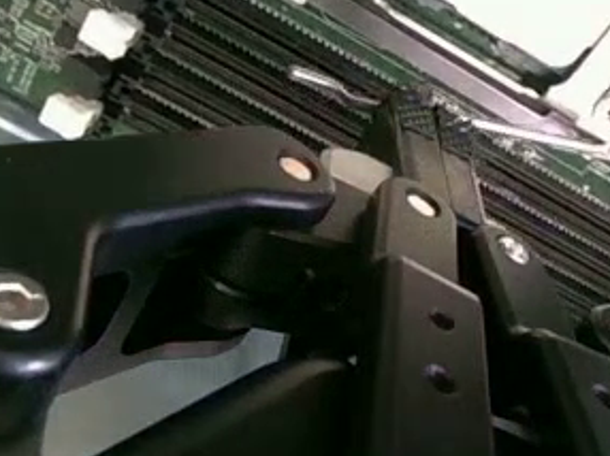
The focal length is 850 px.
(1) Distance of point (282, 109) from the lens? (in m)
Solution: 0.177 metres
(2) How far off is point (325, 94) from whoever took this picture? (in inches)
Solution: 6.9 inches
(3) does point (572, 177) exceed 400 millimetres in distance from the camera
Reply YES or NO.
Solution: NO
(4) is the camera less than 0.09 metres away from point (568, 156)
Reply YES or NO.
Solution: NO
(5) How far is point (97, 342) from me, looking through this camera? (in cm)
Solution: 9.5 centimetres
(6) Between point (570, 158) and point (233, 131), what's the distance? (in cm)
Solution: 9.7 centimetres
